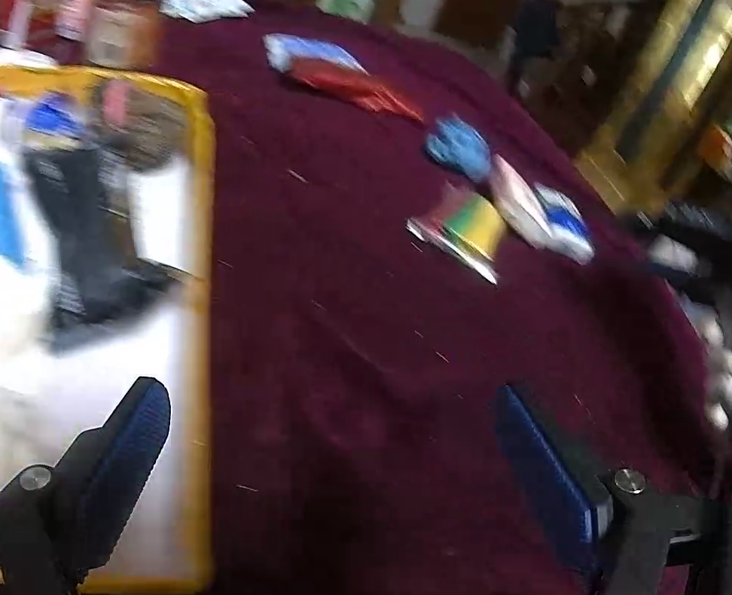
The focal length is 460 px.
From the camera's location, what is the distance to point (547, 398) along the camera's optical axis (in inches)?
10.73

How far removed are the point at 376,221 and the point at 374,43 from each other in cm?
50.1

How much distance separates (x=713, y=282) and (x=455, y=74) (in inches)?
21.01

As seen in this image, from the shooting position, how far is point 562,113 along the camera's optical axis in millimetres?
3008

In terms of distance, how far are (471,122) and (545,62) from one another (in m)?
3.398

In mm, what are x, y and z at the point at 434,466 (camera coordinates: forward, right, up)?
(212, 34, -82)

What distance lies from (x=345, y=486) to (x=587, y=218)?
443 millimetres

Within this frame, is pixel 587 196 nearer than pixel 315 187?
No

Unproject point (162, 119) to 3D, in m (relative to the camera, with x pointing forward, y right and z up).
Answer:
(0.250, -0.125, 0.108)

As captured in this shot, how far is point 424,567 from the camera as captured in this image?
0.570 feet

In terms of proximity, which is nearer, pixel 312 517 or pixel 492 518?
pixel 312 517

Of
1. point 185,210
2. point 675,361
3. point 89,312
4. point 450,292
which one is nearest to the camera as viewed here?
point 89,312

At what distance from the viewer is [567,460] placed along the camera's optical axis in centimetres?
8.4

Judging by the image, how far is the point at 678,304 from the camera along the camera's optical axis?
0.445 meters

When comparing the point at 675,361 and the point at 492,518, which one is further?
the point at 675,361

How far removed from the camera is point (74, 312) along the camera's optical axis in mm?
165

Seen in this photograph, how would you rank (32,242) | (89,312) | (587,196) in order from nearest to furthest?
(89,312)
(32,242)
(587,196)

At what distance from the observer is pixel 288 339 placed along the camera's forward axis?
0.231 metres

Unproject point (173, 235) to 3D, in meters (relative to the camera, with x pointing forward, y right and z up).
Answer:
(0.243, -0.108, 0.034)

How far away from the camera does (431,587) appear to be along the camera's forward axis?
0.552ft

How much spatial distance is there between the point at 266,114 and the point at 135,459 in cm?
35.6

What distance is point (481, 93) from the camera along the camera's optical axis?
669 millimetres

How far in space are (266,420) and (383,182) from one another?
0.786ft
